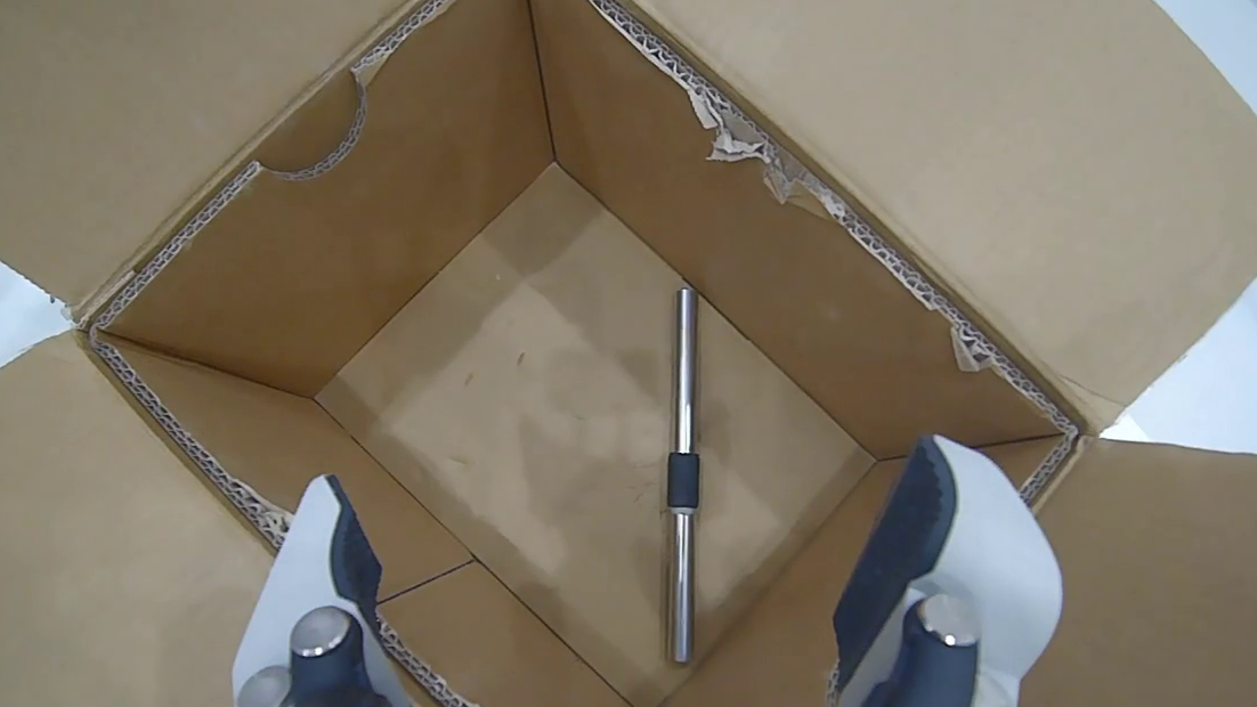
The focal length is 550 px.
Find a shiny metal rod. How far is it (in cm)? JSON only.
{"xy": [684, 470], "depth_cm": 32.2}
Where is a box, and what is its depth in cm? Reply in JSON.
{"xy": [365, 165], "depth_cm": 23.5}
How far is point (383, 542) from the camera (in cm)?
25.0
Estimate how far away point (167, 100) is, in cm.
17.5
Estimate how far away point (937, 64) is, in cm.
18.6
